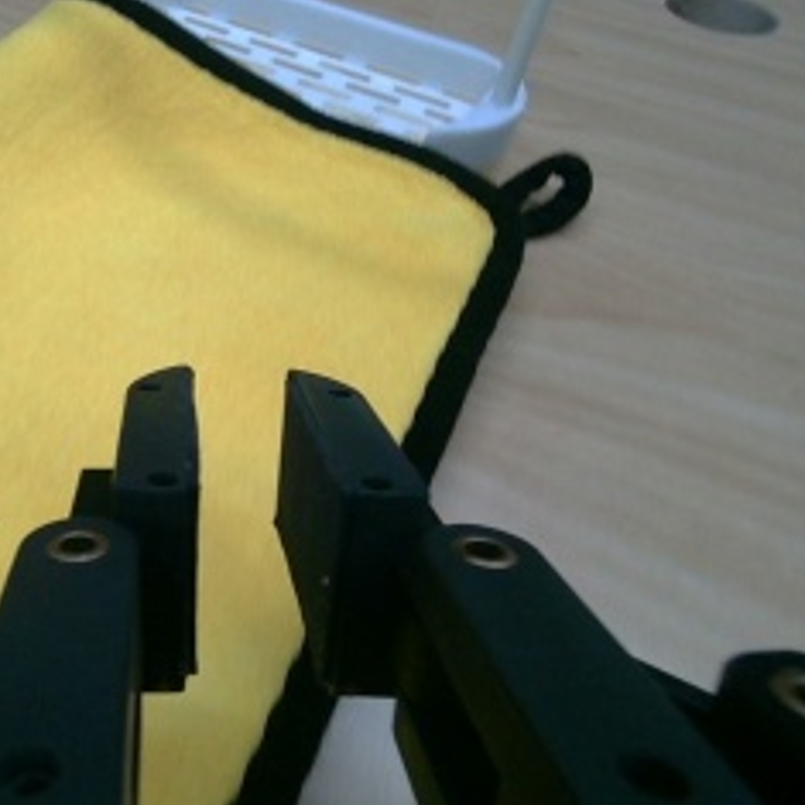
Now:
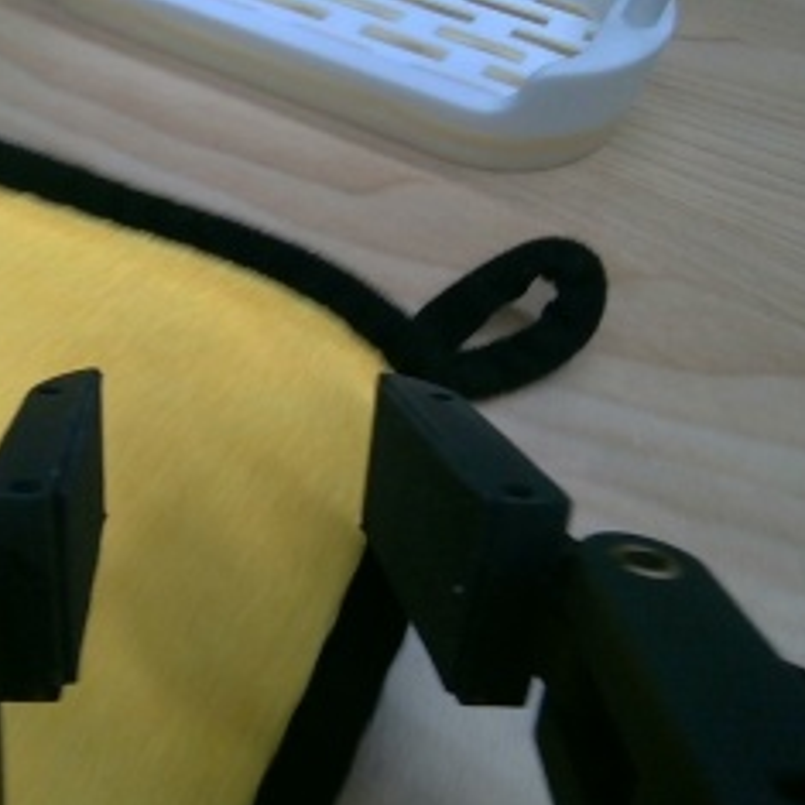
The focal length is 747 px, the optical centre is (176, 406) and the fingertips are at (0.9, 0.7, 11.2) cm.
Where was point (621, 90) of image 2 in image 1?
[492, 146]
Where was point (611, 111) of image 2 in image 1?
[487, 159]
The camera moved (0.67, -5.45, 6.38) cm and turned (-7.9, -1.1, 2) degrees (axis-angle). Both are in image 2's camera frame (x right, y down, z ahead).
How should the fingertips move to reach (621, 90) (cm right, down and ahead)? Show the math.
Same point in image 1: (492, 146)
Lens distortion: small
Corrected for the turn = (492, 146) rotated by (7.9, 1.1, -2) degrees = (518, 9)
Parallax in x = 518 - 621 = -103 px
Pixels from centre = 518 - 176 = 342 px
Depth = (focal length × move right - pixels from centre × move ahead) / parallax = (747 × 0.67 - 342 × 6.38) / (-103) = (500.49 - 2181.96) / (-103) = -1681.47 / (-103) = 16.3 cm
Right of the camera = (x - centre x) × depth / focal length = (621 - 176) × 16.3 / 747 = 9.7 cm
Down from the camera = (y - centre y) × depth / focal length = (90 - 406) × 16.3 / 747 = -6.9 cm
From the fingertips = (right, down, depth) - fingertips = (9.7, -6.9, 16.3) - (0.9, 0.7, 11.2) = (8.8, -7.6, 5.1) cm
Is that point where the fingertips would close? no
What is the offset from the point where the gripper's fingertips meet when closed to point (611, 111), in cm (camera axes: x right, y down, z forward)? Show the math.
Same point in image 1: (487, 159)
Lens distortion: small
Corrected for the turn = (487, 159) rotated by (7.9, 1.1, -2) degrees = (512, 24)
Parallax in x = 512 - 611 = -99 px
Pixels from centre = 512 - 176 = 336 px
Depth = (focal length × move right - pixels from centre × move ahead) / parallax = (747 × 0.67 - 336 × 6.38) / (-99) = (500.49 - 2143.68) / (-99) = -1643.19 / (-99) = 16.6 cm
Right of the camera = (x - centre x) × depth / focal length = (611 - 176) × 16.6 / 747 = 9.7 cm
Down from the camera = (y - centre y) × depth / focal length = (111 - 406) × 16.6 / 747 = -6.6 cm
From the fingertips = (right, down, depth) - fingertips = (9.7, -6.6, 16.6) - (0.9, 0.7, 11.2) = (8.8, -7.3, 5.4) cm
Is that point where the fingertips would close? no
